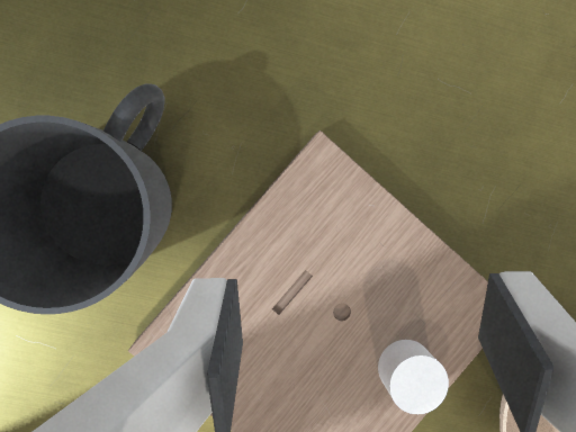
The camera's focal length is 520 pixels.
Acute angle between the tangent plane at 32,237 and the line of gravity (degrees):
4°
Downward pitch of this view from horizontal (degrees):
84°
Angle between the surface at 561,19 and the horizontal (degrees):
0°
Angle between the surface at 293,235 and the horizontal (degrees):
0°
